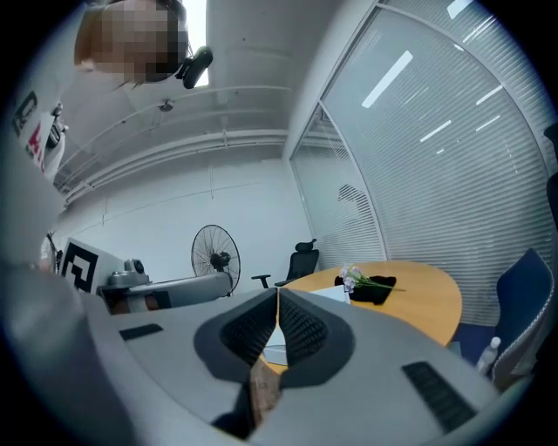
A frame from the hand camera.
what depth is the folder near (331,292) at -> Approximately 501 mm
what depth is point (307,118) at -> Approximately 1354 mm
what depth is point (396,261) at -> Approximately 732 mm
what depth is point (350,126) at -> Approximately 885 mm
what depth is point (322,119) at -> Approximately 1183 mm
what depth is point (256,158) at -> Approximately 2352 mm
